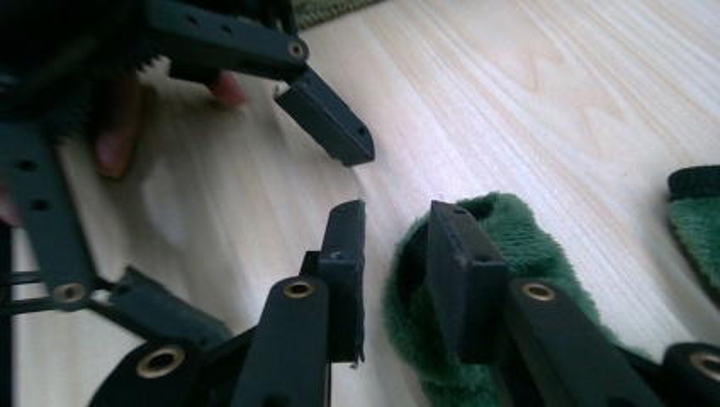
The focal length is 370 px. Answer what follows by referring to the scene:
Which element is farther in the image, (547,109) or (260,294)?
(547,109)

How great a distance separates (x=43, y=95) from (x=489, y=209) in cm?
12.6

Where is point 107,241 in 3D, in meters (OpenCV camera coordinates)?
(-0.106, 0.016, 0.155)

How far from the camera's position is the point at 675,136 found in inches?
6.00

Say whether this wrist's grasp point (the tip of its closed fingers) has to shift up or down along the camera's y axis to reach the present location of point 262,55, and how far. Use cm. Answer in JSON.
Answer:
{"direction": "up", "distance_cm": 5.8}

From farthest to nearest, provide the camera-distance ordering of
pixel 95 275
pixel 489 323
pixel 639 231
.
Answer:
1. pixel 639 231
2. pixel 95 275
3. pixel 489 323

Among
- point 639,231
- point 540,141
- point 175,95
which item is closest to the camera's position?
point 639,231

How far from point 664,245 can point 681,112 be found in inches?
2.55

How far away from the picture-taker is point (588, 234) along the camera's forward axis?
0.452 ft

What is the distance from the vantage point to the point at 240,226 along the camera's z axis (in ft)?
0.501

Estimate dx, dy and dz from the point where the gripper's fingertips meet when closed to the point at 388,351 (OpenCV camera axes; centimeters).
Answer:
(0.1, 4.3, 1.4)

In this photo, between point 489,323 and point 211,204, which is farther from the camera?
point 211,204

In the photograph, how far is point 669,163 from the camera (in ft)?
0.482

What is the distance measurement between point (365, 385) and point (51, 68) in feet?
0.419

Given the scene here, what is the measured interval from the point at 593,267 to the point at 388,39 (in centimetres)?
14.2

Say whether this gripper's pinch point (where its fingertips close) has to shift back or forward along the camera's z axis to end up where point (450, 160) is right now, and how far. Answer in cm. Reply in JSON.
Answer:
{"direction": "forward", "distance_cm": 4.5}

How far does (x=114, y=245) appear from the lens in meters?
0.154

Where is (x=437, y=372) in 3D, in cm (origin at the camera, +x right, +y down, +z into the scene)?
(2.0, 4.2, 9.2)

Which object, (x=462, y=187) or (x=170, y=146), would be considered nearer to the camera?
(x=462, y=187)

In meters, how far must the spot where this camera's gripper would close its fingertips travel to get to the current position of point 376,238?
0.034

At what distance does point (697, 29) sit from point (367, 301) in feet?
0.666

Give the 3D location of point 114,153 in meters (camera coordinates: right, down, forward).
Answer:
(-0.106, -0.022, 0.159)

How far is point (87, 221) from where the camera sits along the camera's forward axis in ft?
0.527

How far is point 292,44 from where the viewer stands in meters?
0.128

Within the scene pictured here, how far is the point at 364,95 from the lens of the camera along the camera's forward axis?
0.582 feet

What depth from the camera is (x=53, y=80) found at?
3.66 inches

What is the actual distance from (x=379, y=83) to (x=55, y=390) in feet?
0.588
